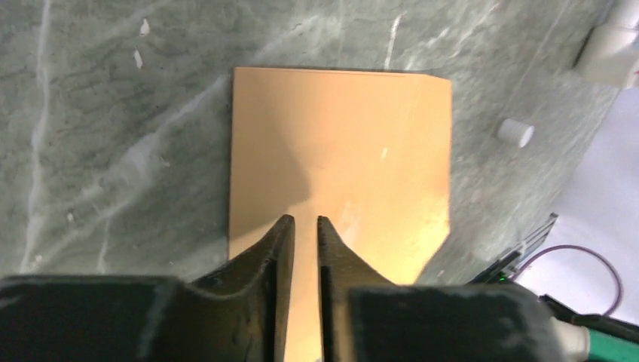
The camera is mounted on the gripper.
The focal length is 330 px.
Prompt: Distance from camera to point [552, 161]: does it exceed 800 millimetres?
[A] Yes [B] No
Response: [B]

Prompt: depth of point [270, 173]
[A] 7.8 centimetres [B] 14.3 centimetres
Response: [B]

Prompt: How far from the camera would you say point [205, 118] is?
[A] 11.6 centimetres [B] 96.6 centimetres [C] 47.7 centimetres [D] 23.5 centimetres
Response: [A]

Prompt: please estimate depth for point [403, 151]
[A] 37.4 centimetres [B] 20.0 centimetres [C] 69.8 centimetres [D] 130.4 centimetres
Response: [B]

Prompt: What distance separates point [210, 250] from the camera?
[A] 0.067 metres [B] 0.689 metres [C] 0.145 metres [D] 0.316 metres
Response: [C]

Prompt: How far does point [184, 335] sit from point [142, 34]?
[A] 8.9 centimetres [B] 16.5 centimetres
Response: [A]

